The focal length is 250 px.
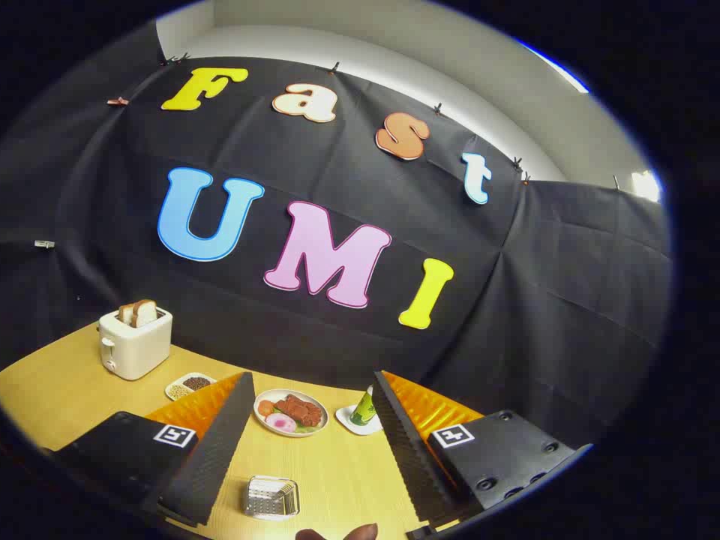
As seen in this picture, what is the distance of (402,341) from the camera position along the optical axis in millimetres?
854

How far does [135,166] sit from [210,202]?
0.36 meters

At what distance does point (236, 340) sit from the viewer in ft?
2.20

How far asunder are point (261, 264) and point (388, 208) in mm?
442

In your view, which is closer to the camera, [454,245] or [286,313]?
[286,313]

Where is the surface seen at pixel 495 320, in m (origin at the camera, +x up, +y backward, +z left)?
(-0.228, -0.896, -0.574)

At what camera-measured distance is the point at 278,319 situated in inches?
27.72

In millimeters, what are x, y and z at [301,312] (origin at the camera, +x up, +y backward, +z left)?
(-148, -723, 177)

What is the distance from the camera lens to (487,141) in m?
0.89

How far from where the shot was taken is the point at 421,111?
76.9cm

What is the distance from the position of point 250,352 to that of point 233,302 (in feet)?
0.66

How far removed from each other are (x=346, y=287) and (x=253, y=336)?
0.34 m

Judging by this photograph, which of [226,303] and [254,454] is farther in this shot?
[226,303]

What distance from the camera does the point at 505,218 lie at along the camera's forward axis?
0.95 metres

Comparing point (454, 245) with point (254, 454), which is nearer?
point (254, 454)

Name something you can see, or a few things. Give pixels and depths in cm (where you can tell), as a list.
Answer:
- wooden table (58, 390)
- white toaster (134, 345): 34.6 cm
- white plate (290, 412): 49.1 cm
- wire cutlery holder (272, 497)
- green bottle (363, 406): 52.3 cm

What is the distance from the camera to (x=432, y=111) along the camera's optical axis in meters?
0.79

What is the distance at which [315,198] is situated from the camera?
690mm
